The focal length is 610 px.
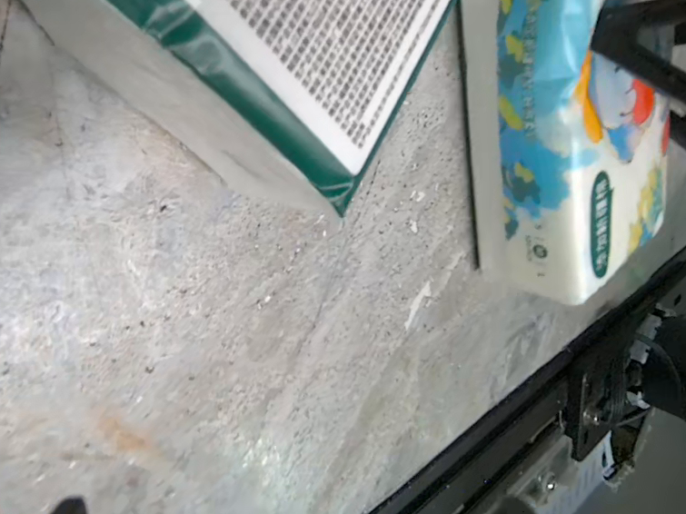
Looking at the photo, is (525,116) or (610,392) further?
(610,392)

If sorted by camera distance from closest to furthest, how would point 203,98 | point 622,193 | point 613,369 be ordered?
1. point 203,98
2. point 622,193
3. point 613,369

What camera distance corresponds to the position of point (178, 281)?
189 mm

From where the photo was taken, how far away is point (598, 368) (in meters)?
0.42

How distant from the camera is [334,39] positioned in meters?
0.13

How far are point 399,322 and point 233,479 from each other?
9.3cm

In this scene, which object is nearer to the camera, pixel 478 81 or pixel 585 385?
pixel 478 81

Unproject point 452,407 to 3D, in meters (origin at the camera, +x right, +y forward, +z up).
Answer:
(0.053, 0.327, -0.068)

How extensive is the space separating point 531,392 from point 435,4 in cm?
27.8

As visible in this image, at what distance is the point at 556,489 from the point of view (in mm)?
427

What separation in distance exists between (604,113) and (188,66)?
20.5cm

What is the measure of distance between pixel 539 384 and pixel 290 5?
31.7 centimetres

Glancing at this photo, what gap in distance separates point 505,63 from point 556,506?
0.30m

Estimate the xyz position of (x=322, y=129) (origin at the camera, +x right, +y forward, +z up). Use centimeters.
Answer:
(-0.5, 13.9, 2.8)

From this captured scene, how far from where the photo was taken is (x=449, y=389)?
1.053 feet

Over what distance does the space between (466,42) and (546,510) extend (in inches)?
11.78

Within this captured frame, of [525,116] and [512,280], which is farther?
[512,280]

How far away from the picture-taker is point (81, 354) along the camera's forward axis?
17.3 cm

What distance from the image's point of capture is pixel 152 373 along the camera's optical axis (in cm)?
19.2

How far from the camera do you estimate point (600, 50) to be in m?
0.24

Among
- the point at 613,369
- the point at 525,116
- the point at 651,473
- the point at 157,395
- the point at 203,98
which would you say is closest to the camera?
the point at 203,98

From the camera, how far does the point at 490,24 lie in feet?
0.81

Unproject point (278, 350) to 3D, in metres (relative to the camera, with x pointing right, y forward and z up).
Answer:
(-0.025, 0.229, -0.031)
